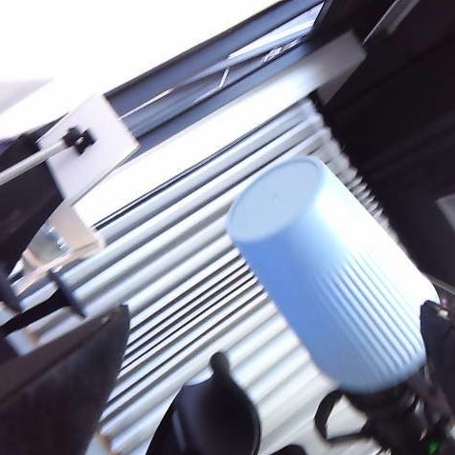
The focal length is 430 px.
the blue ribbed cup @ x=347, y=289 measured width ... 0.078 m
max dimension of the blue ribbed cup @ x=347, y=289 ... 0.150 m
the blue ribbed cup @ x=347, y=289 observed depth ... 0.236 m
